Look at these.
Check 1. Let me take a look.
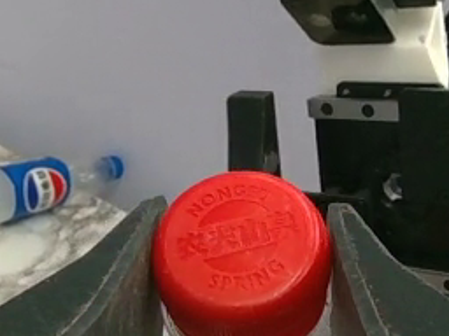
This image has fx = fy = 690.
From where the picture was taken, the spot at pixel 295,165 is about 805 mm away.
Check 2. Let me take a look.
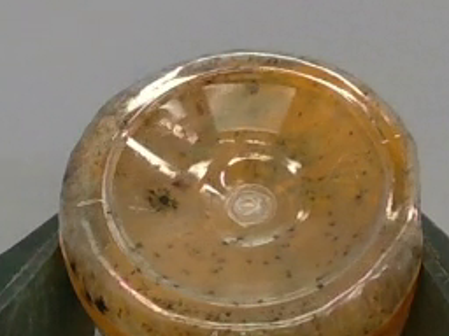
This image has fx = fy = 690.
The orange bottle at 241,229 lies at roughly 110 mm from the camera.
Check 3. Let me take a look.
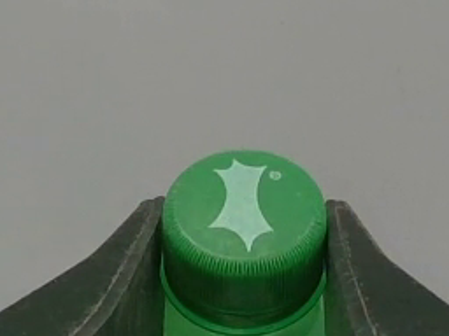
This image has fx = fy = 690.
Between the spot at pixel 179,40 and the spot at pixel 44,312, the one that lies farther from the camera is the spot at pixel 179,40.
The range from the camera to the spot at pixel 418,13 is 377 mm.
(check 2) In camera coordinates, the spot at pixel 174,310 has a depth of 100 mm.
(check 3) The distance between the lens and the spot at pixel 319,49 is 390 mm.
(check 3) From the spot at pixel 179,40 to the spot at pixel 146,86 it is 34 mm.
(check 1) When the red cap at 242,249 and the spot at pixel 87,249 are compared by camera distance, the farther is the spot at pixel 87,249.
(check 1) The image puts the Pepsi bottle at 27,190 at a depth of 715 mm.
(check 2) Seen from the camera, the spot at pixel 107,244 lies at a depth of 107 mm.
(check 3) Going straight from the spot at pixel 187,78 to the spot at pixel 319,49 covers 79 mm.
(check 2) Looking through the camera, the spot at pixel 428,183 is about 522 mm away.
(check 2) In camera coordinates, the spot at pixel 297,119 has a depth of 120 mm.
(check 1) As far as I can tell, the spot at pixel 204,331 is 116 mm from the camera.
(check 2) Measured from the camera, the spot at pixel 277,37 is 474 mm away.
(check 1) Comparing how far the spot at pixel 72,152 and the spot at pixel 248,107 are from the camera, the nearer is the spot at pixel 248,107.
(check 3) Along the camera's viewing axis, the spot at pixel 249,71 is 398 mm out.
